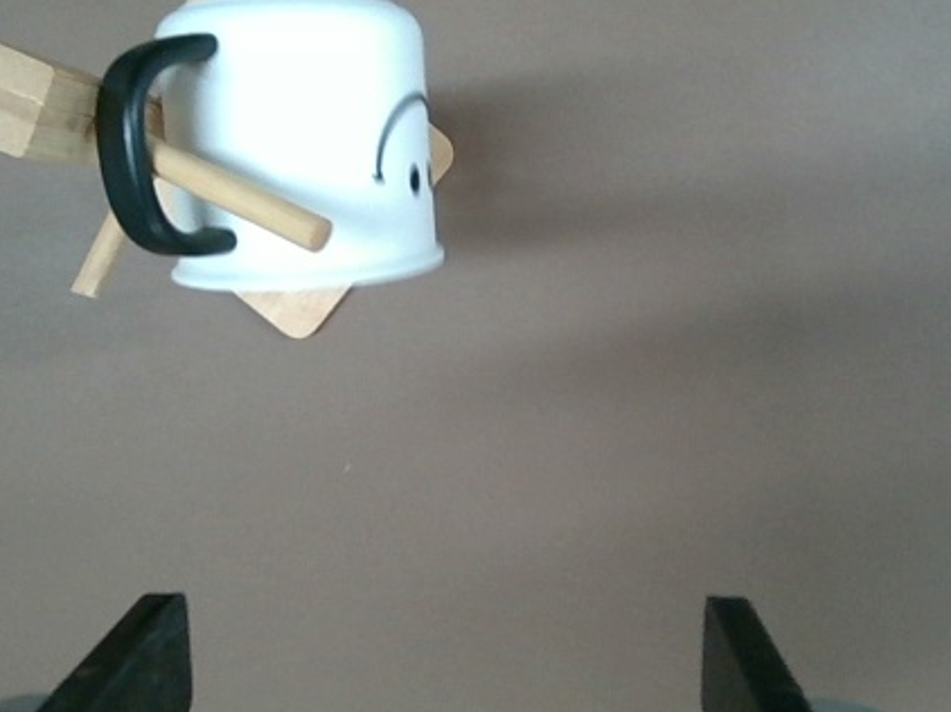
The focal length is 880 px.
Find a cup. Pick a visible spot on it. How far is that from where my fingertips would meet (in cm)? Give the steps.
Where the fingertips would meet: at (448, 643), depth ≈ 16.4 cm
Cup: at (294, 89), depth ≈ 25.1 cm
Ahead = object depth - fingertip depth = 25.1 - 16.4 = 8.7 cm
Right of the fingertips ≈ -5.0 cm
Down from the fingertips ≈ -12.7 cm
Total distance = sqrt(ahead^2 + right^2 + down^2) = sqrt(8.7^2 + (-5.0)^2 + (-12.7)^2) = 16.2 cm
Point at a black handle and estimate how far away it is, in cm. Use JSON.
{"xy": [122, 147], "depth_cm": 23.2}
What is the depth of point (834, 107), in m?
0.560
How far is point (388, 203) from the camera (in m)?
0.268
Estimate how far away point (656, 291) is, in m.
0.569
